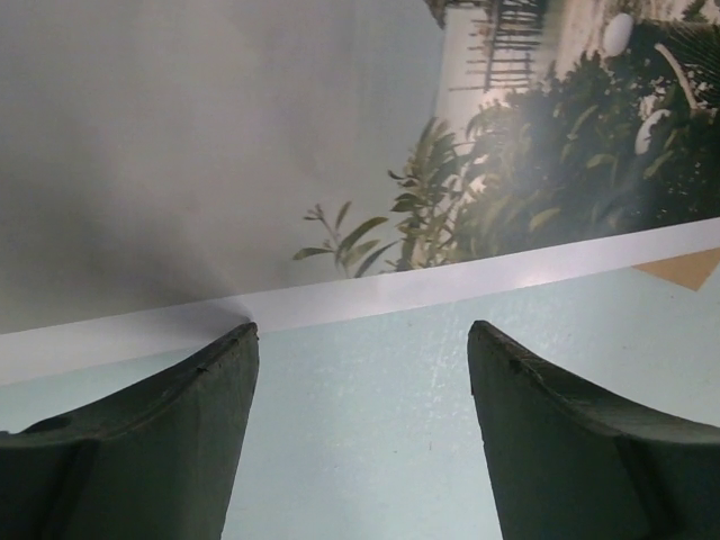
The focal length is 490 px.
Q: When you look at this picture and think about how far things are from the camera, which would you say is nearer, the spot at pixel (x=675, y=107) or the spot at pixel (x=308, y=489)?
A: the spot at pixel (x=675, y=107)
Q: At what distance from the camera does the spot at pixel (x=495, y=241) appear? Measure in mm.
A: 175 mm
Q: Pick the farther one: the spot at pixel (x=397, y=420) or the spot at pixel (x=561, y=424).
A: the spot at pixel (x=397, y=420)
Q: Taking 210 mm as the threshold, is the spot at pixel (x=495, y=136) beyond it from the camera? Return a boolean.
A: false
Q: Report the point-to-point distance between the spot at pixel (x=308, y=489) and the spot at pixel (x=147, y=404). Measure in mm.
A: 144 mm
